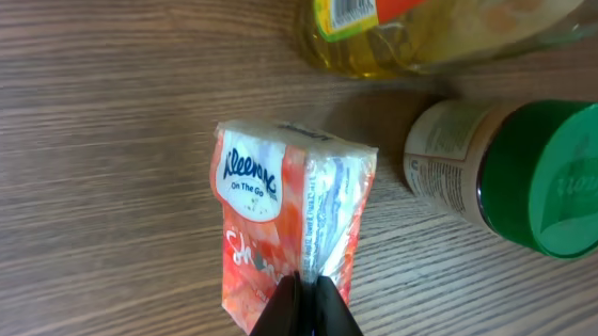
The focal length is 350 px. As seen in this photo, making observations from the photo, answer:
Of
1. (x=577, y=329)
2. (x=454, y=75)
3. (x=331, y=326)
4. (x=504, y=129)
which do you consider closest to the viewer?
(x=331, y=326)

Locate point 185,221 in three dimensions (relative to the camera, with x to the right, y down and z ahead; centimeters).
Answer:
(-5.6, 2.6, 17.2)

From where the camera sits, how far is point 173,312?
179 mm

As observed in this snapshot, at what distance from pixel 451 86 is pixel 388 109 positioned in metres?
0.045

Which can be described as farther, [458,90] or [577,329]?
[577,329]

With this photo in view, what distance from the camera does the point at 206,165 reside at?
170 millimetres

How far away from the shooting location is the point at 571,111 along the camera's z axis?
5.06 inches

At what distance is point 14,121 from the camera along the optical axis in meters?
0.142

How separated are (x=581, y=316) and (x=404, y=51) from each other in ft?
1.055

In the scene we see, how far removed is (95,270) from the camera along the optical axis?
0.163 m

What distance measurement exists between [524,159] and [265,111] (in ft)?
0.377

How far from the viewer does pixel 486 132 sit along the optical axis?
0.147 meters

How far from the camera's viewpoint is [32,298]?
15.7cm

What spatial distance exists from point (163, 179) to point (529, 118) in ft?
0.529

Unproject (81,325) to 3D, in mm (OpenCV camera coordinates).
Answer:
(-103, 75, 166)

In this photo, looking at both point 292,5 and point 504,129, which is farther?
point 292,5

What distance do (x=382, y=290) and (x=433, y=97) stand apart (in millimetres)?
124

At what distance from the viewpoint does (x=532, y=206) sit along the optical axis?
0.423 ft

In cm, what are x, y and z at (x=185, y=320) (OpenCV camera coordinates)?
(-5.9, 8.0, 18.2)

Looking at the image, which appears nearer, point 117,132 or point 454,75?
point 117,132

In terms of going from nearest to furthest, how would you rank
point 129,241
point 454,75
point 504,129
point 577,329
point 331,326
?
point 331,326 → point 504,129 → point 129,241 → point 454,75 → point 577,329

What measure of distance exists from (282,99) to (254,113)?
16 mm

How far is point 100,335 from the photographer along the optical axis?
0.170 meters
